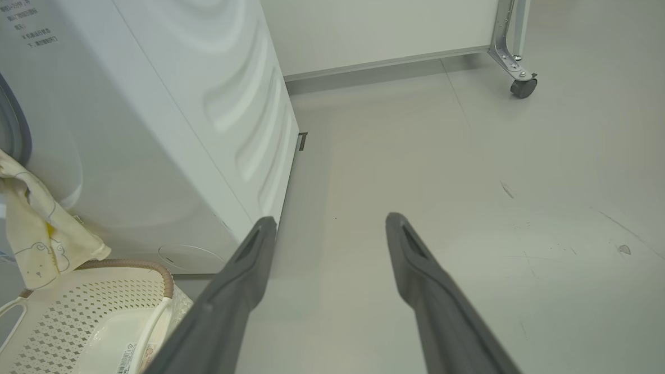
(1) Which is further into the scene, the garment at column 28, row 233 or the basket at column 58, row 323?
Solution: the basket
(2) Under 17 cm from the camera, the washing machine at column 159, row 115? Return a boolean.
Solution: false
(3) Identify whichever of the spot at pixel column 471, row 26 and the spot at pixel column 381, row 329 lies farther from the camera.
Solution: the spot at pixel column 471, row 26
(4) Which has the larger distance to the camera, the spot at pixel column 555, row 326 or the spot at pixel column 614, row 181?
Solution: the spot at pixel column 614, row 181
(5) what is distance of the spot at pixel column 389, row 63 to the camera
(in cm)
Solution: 80.3 cm
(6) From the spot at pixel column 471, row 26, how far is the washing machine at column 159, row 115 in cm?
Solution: 79.2 cm
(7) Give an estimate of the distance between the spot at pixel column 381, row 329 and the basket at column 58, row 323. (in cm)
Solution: 53.3 cm
